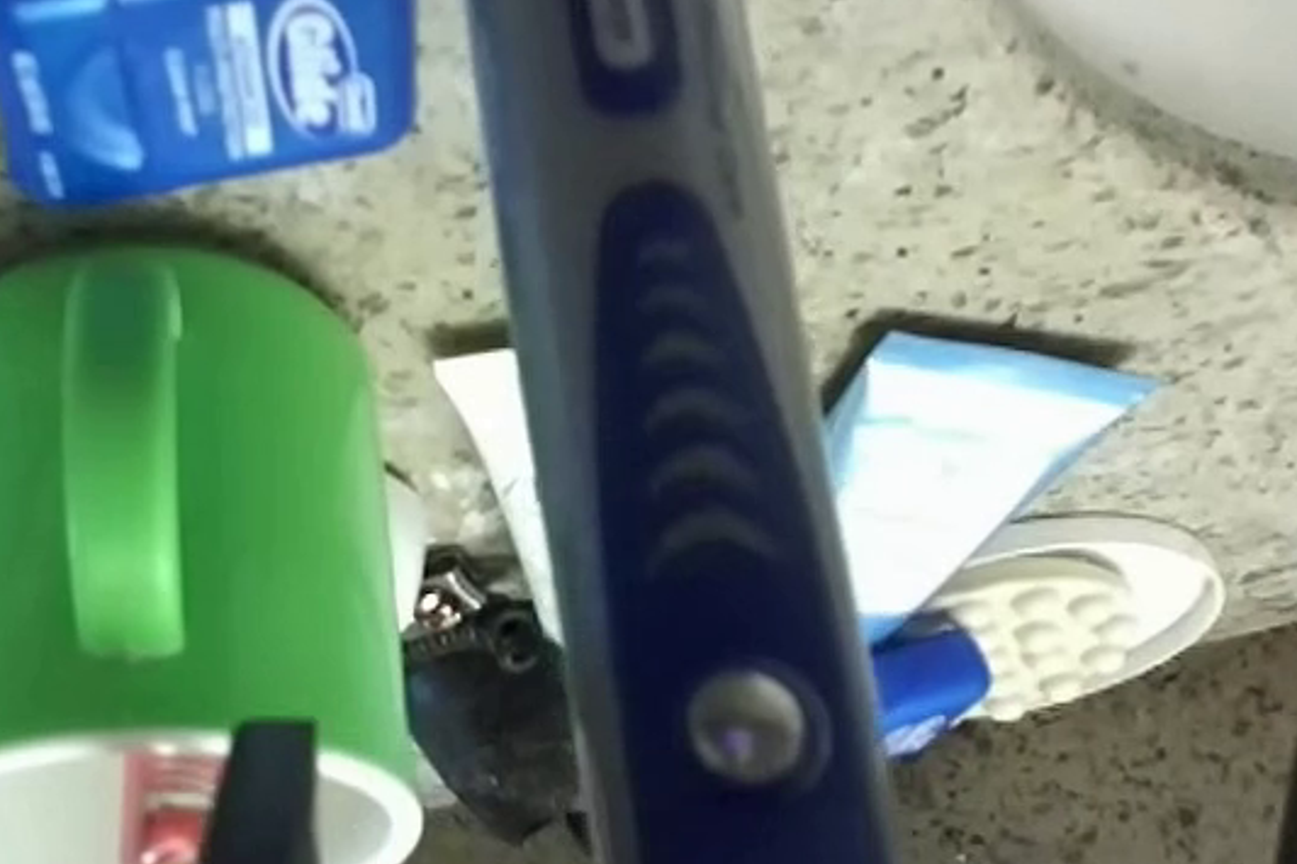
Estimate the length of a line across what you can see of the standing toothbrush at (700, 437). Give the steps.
Physical span ≈ 2.2 cm
Endpoints: (536, 467), (819, 416)
Span in the image = sqrt((819 - 536)^2 + (467 - 416)^2) = 288 px
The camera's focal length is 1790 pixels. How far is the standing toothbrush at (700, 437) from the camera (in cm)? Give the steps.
Depth = focal length * physical span / span in the image = 1790 * 2.2 / 288 = 13.7 cm
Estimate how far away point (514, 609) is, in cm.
35.8
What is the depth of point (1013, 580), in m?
0.37
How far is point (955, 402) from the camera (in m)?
0.30
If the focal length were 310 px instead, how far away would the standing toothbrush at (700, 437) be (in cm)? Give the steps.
Depth = focal length * physical span / span in the image = 310 * 2.2 / 288 = 2.4 cm
